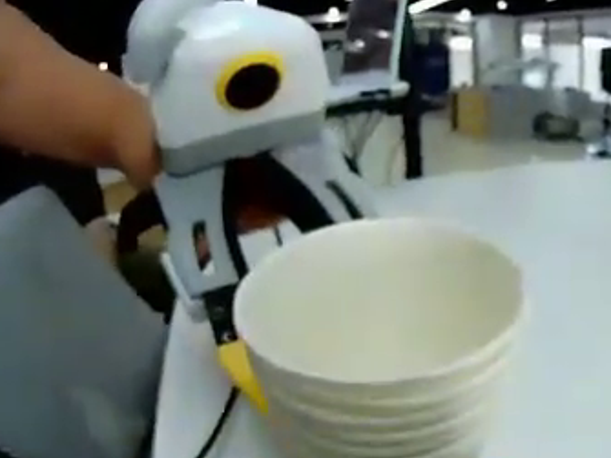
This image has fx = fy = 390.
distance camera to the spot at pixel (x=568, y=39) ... 450 cm
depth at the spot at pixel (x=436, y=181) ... 58 cm
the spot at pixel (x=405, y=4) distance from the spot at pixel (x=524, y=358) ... 48 cm
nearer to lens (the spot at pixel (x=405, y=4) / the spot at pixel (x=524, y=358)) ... the spot at pixel (x=524, y=358)
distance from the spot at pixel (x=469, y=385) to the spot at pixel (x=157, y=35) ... 16 cm
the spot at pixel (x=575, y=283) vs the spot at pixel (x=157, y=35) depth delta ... 13 cm
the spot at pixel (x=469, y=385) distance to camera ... 7 cm
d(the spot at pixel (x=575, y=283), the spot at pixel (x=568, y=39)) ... 642 cm
